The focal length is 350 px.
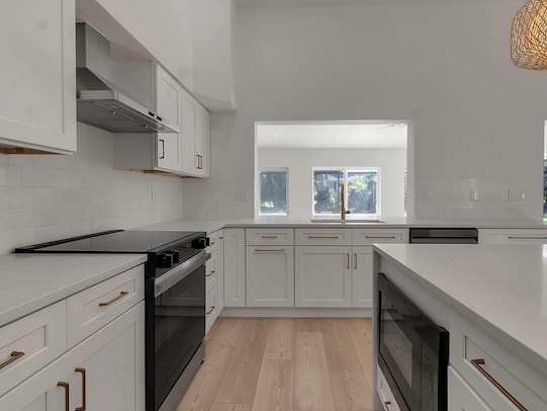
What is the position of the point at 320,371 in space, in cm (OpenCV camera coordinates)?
(31, 109, 228)

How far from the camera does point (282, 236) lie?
10.5 ft

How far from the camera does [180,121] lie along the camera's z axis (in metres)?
2.86

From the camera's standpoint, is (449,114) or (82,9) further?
(449,114)

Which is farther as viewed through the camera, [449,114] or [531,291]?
[449,114]

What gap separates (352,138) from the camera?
7.05m

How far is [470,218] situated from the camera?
3554mm

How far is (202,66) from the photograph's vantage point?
3269 millimetres

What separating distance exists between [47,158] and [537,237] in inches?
146

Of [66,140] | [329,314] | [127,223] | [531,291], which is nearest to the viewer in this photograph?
[531,291]

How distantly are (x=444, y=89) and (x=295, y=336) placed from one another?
286 centimetres

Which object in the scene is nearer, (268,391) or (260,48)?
(268,391)

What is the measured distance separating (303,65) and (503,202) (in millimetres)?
2531

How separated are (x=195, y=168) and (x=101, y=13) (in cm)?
160

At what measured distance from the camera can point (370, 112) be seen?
3594mm

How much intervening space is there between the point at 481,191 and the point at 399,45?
1.75 meters

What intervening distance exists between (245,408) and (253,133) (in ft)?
8.52

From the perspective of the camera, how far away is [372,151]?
8589 millimetres

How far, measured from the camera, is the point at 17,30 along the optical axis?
1226 mm

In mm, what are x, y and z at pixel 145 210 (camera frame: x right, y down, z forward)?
(-1048, 38, 2916)

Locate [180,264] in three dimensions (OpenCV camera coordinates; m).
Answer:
(-0.49, 0.31, 1.86)

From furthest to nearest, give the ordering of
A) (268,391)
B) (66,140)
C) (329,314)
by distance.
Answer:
1. (329,314)
2. (268,391)
3. (66,140)

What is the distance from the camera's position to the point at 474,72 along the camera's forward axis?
138 inches
